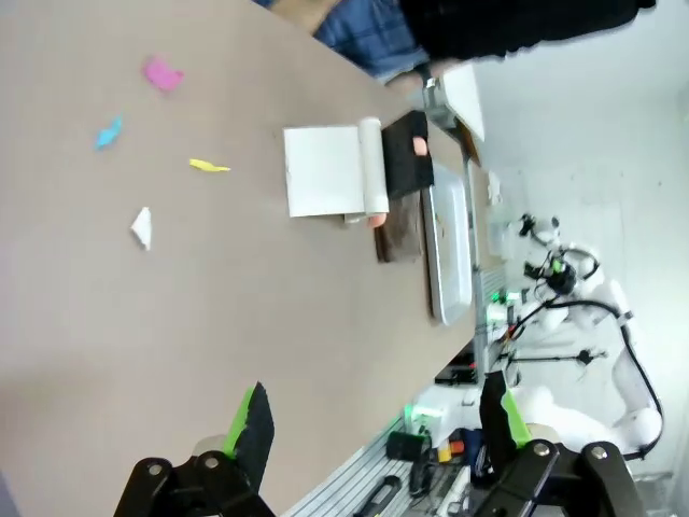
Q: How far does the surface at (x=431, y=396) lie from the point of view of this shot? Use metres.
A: The camera is 1.038 m from the surface at (x=431, y=396).
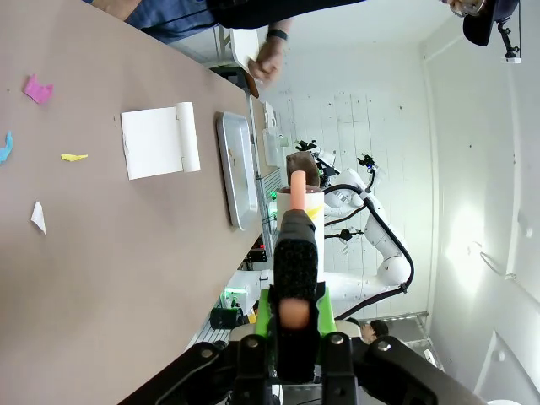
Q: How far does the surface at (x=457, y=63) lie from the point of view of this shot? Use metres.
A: The camera is 2.492 m from the surface at (x=457, y=63).
